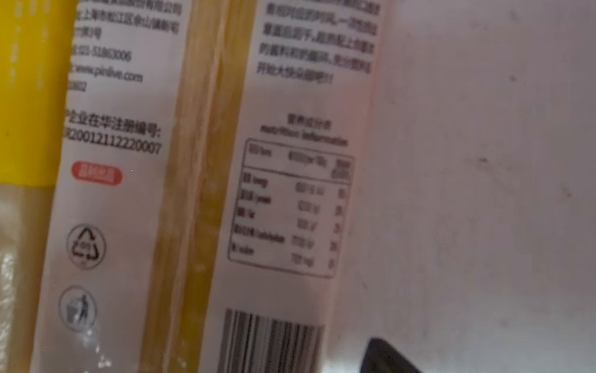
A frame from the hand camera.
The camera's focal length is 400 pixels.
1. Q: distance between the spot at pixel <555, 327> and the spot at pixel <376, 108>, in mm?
78 millimeters
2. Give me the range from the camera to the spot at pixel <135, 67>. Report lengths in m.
0.093 meters
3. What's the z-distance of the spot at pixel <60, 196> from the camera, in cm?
9.3 centimeters
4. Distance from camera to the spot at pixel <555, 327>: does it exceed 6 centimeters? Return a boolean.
true
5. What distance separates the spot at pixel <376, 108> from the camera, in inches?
5.2 inches
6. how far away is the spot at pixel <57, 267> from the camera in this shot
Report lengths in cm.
9.5 centimeters
